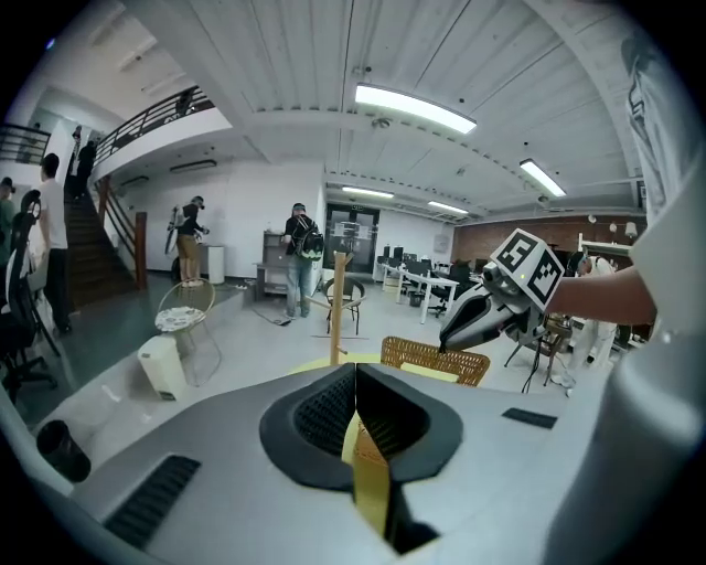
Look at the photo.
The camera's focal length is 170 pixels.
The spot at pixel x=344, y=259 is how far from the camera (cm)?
Depth: 35.3 centimeters.
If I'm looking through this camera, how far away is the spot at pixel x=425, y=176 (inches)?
The spot at pixel x=425, y=176 sits about 123.8 inches away.
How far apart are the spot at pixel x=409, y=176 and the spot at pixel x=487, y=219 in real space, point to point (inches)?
About 118.0 inches apart.
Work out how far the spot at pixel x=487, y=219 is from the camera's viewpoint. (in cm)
Maybe 414.8 centimeters.
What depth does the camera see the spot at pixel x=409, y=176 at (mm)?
Close to 3292 millimeters.
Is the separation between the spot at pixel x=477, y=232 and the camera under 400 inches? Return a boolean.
true
